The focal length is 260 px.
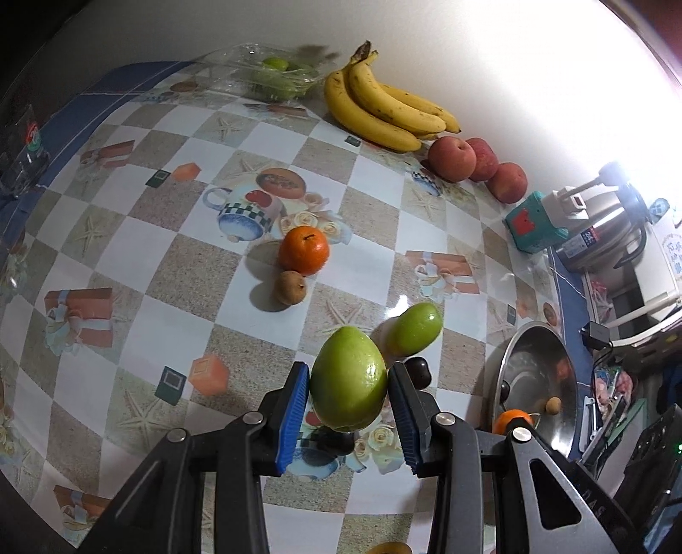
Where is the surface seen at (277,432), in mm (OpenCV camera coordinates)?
(-21, 41, 72)

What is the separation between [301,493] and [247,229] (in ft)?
0.728

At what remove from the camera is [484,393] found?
0.793ft

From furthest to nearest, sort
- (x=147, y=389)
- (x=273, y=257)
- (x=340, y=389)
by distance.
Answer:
(x=273, y=257)
(x=147, y=389)
(x=340, y=389)

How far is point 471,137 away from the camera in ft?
1.189

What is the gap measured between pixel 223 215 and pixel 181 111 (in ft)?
0.687

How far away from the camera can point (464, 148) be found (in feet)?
1.007

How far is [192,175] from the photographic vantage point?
211 millimetres

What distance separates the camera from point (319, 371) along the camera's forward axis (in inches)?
4.45

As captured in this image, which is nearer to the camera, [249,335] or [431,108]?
[249,335]

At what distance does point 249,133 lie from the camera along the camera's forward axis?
252 millimetres

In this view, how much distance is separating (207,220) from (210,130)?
0.142 m

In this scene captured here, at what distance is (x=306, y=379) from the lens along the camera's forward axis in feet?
0.371

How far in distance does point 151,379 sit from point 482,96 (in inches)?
22.98

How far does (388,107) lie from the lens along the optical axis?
10.89 inches

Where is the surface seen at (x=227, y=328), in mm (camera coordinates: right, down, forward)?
(-88, 21, 182)

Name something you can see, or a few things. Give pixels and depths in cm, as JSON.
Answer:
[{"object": "green mango", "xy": [349, 378], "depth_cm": 10.6}, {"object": "bench", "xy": [179, 264], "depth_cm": 18.3}]

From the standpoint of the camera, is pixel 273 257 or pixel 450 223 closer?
pixel 273 257
